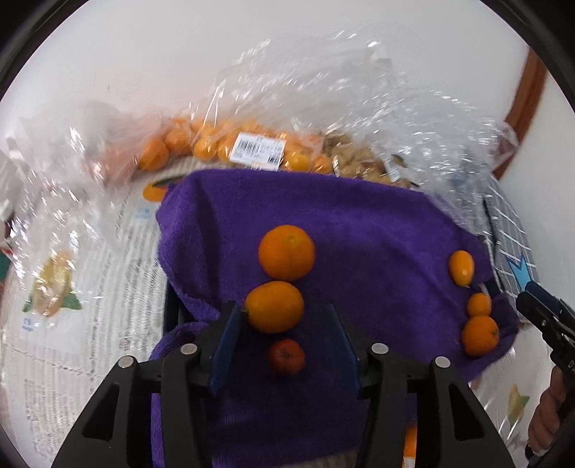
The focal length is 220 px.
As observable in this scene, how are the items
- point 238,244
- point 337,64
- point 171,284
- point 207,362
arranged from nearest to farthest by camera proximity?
point 207,362
point 171,284
point 238,244
point 337,64

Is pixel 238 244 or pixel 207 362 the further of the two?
pixel 238 244

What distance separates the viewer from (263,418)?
0.103 m

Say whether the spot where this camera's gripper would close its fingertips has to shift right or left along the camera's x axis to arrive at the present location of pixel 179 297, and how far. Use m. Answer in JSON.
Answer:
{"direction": "left", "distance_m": 0.059}

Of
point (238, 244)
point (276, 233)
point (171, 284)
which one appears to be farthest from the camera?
point (238, 244)

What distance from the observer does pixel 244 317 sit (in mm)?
127

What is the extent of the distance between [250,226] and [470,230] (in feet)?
0.899

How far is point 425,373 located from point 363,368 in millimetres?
26

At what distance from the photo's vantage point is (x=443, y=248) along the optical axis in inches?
8.66

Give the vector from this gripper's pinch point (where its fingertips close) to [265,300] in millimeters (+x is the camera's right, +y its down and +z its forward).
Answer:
(-10, -6, -7)

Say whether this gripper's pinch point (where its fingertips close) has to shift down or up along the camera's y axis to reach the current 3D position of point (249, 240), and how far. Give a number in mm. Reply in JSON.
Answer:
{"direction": "up", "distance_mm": 42}

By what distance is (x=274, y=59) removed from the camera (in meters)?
0.192

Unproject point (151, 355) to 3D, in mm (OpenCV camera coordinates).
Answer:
(-65, 53, 87)

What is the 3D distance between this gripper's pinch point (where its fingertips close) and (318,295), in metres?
0.039

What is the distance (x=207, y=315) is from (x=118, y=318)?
0.251 ft

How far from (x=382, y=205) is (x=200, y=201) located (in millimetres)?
183

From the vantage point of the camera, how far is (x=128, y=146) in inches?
6.61

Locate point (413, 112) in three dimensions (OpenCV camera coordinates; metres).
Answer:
(0.171, -0.180, 0.213)

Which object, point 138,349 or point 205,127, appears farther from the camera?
point 205,127

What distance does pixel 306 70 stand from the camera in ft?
0.689

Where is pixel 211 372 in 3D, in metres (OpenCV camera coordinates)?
(-0.026, 0.044, 0.067)

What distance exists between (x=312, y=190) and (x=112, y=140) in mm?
209

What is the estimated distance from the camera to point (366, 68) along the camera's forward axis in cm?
22.1

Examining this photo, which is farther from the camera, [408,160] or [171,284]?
[408,160]

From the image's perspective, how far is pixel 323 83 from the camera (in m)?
0.226

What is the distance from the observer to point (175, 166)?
0.230m

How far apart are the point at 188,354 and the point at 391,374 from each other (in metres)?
0.074
